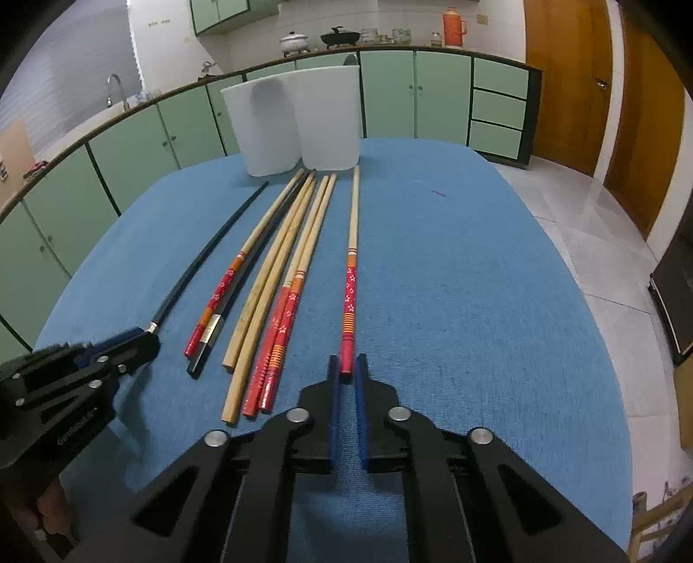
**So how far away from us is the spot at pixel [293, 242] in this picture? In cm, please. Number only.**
19.3

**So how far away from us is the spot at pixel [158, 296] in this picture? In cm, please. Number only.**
17.0

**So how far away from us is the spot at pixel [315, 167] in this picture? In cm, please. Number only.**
27.5

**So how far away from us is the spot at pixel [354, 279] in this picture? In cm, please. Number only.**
15.8

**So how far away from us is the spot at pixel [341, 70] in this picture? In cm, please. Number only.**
18.2

